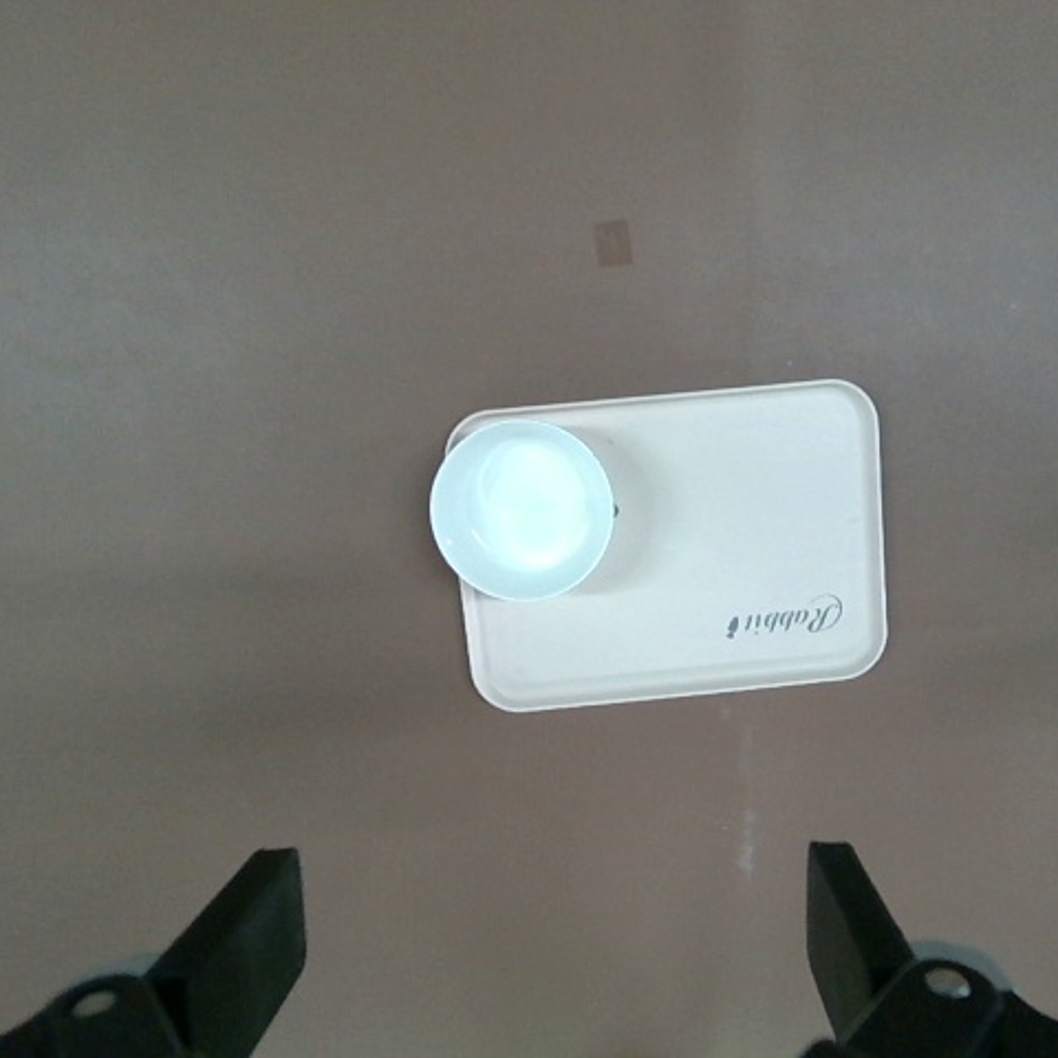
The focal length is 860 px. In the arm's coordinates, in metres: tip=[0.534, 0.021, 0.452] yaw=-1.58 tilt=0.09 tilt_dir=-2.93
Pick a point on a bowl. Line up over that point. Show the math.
Bowl: at (521, 497)
Spot straight below the gripper: (586, 521)
Error right in the image: about -0.044 m
Error up in the image: about 0.018 m
Image right, in the arm's axes = (cos(yaw), sin(yaw)) = (cos(-1.58), sin(-1.58)) = (-0.009, -1.000)
Image up, in the arm's axes = (-sin(yaw), cos(yaw)) = (1.000, -0.009)
Move = error right * image right + error up * image up = -0.044 * (-0.009, -1.000) + 0.018 * (1.000, -0.009) = (0.018, 0.044) m
Goal = tip + move = (0.534, 0.021) + (0.018, 0.044) = (0.552, 0.065) m
Length of the move = sqrt(0.018^2 + 0.044^2) = 0.048 m
Already lined up (within 0.02 m)? 0.048 >= 0.02, so no
